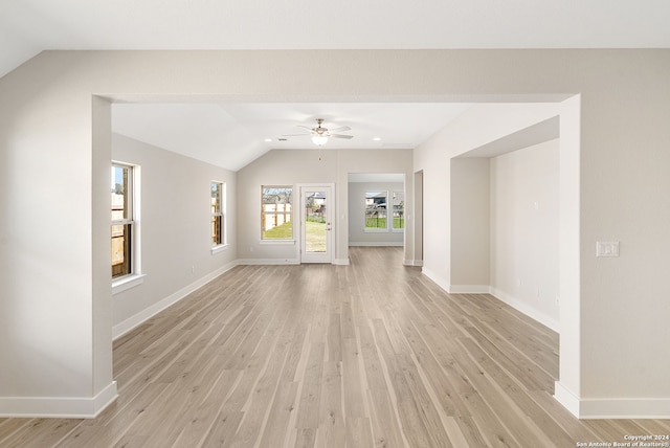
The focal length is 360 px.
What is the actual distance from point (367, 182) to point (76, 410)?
12.0m

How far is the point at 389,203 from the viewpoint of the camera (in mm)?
13742

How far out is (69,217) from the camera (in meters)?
2.49

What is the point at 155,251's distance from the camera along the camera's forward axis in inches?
193

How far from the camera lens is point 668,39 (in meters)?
2.34

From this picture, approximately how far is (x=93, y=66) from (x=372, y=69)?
1965 millimetres

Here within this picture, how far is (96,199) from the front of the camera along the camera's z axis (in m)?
2.54

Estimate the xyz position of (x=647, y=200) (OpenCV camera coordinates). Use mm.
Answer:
(2152, -162, 2455)

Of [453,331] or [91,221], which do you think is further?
[453,331]

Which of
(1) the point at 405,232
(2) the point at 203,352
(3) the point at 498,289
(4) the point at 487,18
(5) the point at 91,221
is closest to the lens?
(4) the point at 487,18

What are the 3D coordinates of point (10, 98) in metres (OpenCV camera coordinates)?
(-2.25, -0.87, 2.47)

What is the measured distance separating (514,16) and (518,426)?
2558 millimetres

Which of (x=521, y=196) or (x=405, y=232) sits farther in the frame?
(x=405, y=232)

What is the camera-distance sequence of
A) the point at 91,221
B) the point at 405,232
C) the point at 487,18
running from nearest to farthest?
the point at 487,18, the point at 91,221, the point at 405,232

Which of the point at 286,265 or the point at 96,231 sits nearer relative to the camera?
the point at 96,231

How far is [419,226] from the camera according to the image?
29.0 ft

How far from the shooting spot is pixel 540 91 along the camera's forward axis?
2498 mm

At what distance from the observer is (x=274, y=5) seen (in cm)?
199

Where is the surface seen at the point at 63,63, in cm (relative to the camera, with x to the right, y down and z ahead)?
(-190, -113, 250)

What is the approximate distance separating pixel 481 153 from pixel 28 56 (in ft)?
16.7

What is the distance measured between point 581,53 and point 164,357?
425 centimetres

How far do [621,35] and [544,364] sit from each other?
2.66 m

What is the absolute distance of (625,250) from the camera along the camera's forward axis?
247 centimetres
